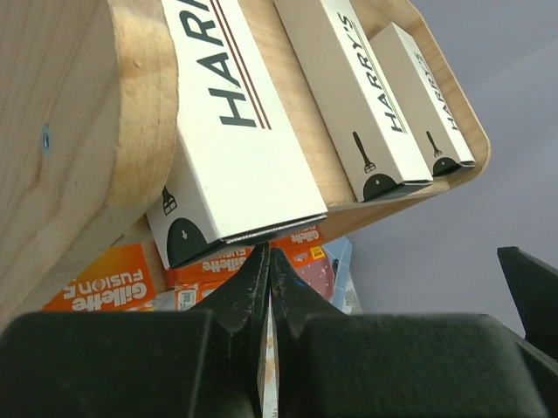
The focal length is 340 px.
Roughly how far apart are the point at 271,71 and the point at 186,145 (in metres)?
0.127

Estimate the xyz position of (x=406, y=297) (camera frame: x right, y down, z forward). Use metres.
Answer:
(0.325, 0.225, 0.872)

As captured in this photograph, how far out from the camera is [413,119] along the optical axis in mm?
350

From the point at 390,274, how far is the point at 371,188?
75.6 centimetres

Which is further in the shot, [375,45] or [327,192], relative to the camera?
[375,45]

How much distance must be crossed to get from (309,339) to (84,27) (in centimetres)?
8.7

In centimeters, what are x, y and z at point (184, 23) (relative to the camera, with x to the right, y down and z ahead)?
(-3.5, -6.9, 12.6)

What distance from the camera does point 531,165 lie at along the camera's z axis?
2.330 ft

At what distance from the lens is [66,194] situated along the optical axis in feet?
0.319

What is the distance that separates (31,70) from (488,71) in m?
0.895

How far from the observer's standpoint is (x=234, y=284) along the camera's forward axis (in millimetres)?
97

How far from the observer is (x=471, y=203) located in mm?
783

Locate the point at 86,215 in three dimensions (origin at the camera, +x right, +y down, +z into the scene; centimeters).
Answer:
(-5.1, 0.2, 8.9)

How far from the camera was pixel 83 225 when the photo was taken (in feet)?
0.300

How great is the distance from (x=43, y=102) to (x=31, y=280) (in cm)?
7.5

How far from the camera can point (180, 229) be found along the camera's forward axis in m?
0.109

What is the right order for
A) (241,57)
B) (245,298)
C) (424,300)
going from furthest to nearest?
(424,300), (241,57), (245,298)

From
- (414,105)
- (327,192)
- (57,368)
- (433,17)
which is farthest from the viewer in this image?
(433,17)

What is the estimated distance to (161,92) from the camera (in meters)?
0.077

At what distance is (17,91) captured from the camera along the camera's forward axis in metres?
0.121

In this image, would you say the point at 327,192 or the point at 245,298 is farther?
the point at 327,192

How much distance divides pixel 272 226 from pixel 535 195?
2.590 ft

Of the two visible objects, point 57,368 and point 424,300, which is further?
point 424,300
